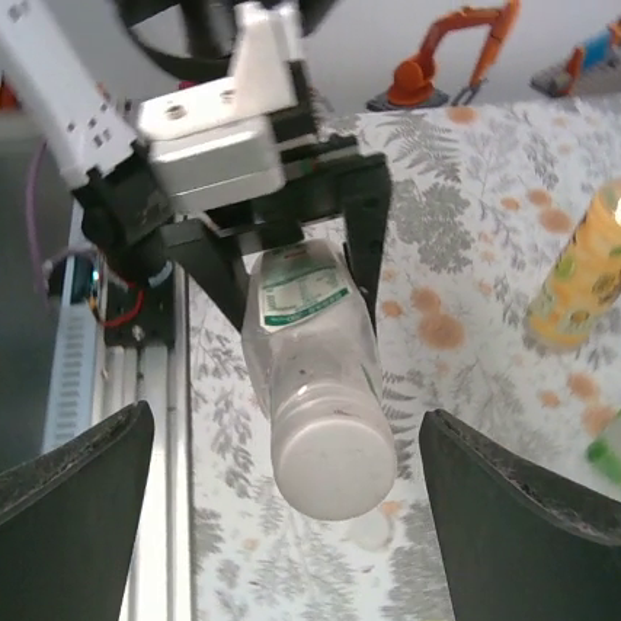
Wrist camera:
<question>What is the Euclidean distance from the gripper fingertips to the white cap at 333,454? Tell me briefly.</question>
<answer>Estimated at 3.6 centimeters.</answer>
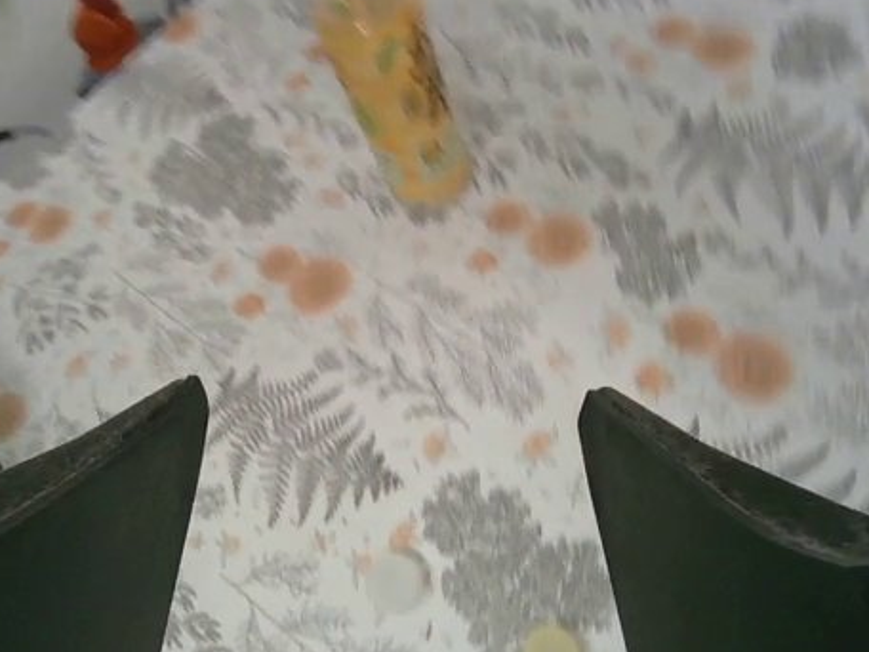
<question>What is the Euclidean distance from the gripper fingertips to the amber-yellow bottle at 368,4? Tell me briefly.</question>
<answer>Estimated at 31.2 centimeters.</answer>
